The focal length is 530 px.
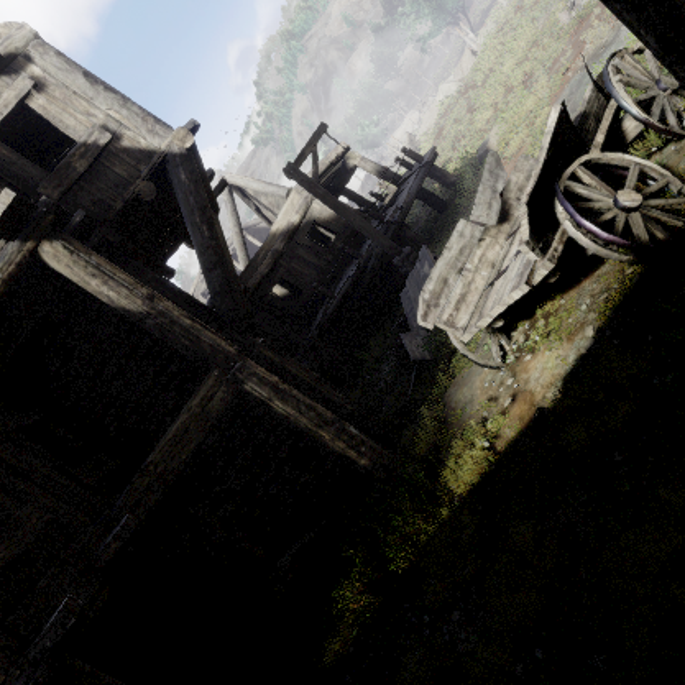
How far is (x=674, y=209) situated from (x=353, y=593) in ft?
17.0

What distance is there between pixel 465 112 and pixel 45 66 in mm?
21456

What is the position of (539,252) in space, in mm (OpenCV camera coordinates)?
(1612, -728, 4346)

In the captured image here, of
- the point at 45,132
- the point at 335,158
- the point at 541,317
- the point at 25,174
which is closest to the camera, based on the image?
the point at 541,317

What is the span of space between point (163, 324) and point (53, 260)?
4.64 ft

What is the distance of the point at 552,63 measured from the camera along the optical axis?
1626cm

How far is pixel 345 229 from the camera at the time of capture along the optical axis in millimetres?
19279

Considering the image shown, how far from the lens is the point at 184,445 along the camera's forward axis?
6.14 metres

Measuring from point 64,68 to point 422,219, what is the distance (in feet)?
53.5

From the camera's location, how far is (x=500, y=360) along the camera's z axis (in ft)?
19.6

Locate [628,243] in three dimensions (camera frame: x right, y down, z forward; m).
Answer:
(2.14, -0.73, 3.98)

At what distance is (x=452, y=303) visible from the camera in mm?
5795

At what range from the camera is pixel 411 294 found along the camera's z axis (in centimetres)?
1180

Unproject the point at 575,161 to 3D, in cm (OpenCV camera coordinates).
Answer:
(199, -153, 456)

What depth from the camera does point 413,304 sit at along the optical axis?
458 inches

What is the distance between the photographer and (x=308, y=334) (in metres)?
17.0

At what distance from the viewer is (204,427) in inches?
243

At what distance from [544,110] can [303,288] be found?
957 centimetres

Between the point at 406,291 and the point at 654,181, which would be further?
the point at 406,291

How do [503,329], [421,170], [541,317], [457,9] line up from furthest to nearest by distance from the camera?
[457,9]
[421,170]
[503,329]
[541,317]

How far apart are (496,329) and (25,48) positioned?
8.07m

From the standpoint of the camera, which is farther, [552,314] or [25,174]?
[25,174]
